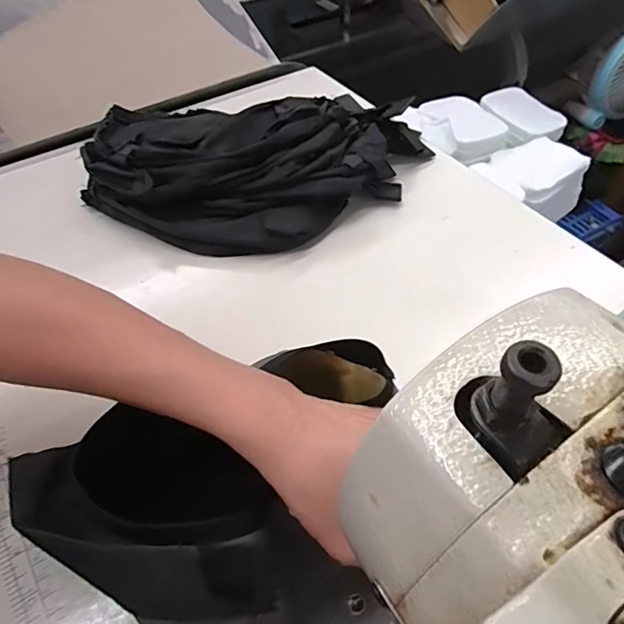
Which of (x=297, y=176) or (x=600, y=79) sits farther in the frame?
(x=600, y=79)

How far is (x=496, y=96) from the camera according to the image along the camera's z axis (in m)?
1.026

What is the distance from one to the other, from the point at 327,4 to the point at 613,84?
1746mm

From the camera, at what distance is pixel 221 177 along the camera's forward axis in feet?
1.460

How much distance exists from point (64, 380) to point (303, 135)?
0.313 m

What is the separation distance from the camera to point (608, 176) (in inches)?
48.92

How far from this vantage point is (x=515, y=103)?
1037 mm

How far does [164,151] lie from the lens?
452mm

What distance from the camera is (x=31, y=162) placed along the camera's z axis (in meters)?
0.537

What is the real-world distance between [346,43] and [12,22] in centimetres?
165.3

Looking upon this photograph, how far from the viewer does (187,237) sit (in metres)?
0.448

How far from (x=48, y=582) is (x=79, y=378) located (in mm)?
122

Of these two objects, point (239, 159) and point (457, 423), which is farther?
point (239, 159)

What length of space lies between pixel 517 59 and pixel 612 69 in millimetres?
323

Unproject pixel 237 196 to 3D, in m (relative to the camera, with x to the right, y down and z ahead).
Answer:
(-0.068, -0.106, 0.449)

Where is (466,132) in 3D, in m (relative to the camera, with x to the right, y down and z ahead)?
(0.280, -0.325, 0.888)

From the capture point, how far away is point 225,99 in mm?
650

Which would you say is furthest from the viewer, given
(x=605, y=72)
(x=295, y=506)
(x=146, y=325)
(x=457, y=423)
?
(x=605, y=72)

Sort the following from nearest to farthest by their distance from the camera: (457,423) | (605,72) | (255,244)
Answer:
1. (457,423)
2. (255,244)
3. (605,72)

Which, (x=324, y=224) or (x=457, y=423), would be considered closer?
(x=457, y=423)

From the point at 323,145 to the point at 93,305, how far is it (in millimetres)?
291

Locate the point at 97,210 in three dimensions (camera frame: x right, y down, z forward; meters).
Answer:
(-0.210, -0.099, 0.479)

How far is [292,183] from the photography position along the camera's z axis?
1.474 ft
